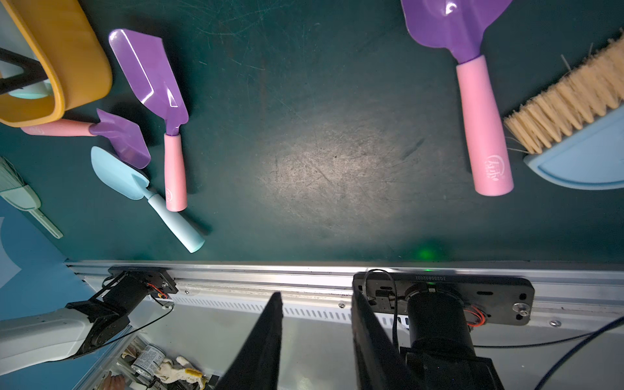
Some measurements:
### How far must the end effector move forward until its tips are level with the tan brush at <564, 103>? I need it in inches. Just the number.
4.1

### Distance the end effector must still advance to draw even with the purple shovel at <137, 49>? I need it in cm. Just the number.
18.8

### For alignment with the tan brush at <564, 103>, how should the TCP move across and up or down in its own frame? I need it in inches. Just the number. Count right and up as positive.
(7.1, 2.6)

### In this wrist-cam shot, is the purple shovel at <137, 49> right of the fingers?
No.

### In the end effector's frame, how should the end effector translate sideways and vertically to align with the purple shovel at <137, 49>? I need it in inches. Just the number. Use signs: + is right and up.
(-7.0, 4.0)

